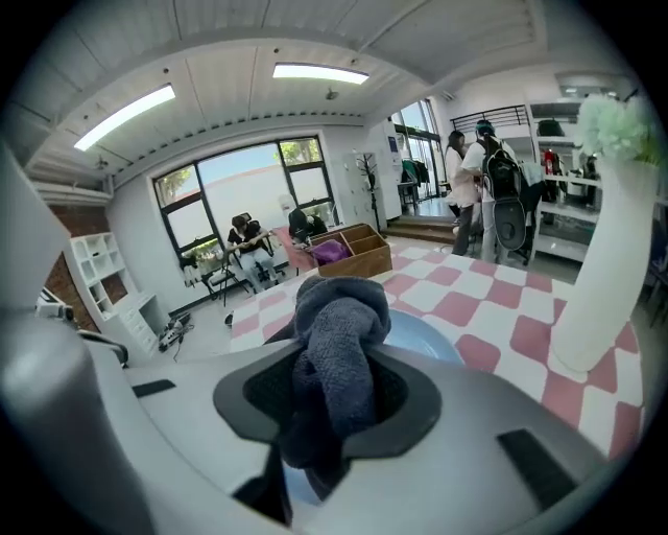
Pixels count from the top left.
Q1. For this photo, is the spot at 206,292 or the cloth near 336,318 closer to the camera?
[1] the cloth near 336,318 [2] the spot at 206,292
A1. [1]

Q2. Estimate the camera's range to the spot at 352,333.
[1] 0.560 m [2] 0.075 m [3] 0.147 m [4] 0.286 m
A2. [2]

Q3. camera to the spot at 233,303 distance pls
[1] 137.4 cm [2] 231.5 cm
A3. [2]

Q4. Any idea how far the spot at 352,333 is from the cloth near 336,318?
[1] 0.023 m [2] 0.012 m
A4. [2]

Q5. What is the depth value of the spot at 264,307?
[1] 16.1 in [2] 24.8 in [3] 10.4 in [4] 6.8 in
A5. [1]

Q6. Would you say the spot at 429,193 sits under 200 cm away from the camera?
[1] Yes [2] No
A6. [2]

